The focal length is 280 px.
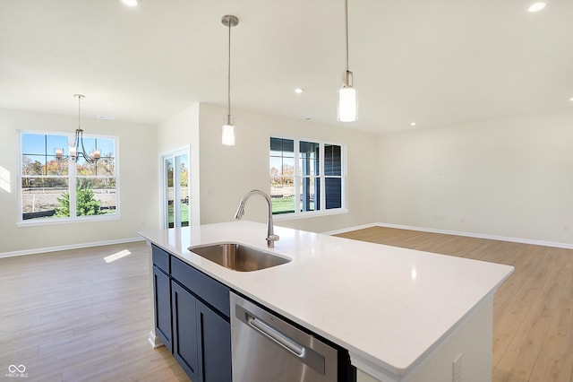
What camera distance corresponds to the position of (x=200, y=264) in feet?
5.00

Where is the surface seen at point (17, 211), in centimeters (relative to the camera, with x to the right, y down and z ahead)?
(-484, 36, 506)

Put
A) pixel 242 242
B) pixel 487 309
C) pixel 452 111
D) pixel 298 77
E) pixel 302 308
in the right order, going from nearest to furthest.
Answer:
pixel 302 308 < pixel 487 309 < pixel 242 242 < pixel 298 77 < pixel 452 111

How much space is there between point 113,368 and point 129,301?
1.20 meters

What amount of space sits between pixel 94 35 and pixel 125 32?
0.31 metres

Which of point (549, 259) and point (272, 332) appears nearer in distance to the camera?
point (272, 332)

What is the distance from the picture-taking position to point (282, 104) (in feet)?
15.8

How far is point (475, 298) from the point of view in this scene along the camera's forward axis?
3.41 feet

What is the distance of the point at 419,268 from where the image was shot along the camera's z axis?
1.41m

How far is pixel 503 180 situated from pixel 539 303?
3.75 m

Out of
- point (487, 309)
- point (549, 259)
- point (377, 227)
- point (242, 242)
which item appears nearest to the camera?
point (487, 309)

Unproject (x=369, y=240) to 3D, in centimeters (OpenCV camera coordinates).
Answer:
(175, 105, 595)

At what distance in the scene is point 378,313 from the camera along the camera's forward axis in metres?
0.94

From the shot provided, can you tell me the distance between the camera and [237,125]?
5.07 metres

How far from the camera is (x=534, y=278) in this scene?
3695 millimetres

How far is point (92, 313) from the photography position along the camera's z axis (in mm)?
2848

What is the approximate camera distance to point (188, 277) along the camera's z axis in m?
1.67

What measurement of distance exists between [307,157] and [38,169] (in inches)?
208

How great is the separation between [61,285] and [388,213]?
23.4 feet

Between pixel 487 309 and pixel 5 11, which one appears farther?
pixel 5 11

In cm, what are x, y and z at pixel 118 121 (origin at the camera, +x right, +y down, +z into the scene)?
(-357, -147, 597)

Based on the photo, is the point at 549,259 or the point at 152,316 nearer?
the point at 152,316

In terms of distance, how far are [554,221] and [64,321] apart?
7.74 meters
